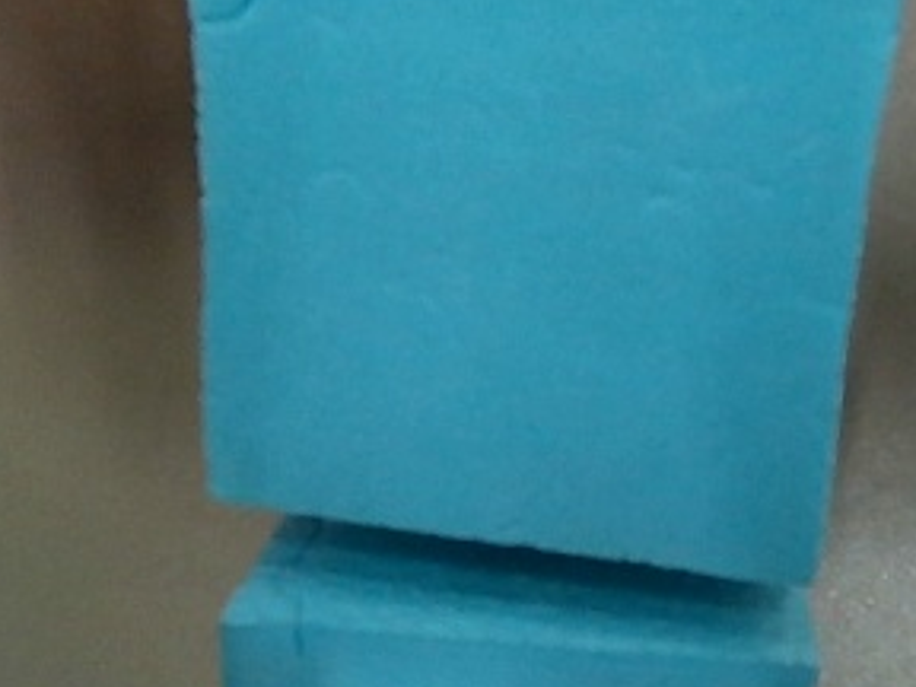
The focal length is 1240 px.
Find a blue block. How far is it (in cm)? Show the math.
Pixel: (539, 141)
Edges: (205, 173), (858, 255)
Apparent size = √((858 − 205)² + (255 − 173)²) = 658 px
Real size ≈ 5.7 cm
Distance from the camera = focal length × real size ÷ apparent size = 1240 × 5.7 ÷ 658 = 10.7 cm
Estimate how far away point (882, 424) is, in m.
0.168
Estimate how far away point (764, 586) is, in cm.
12.3
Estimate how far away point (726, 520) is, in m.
0.111
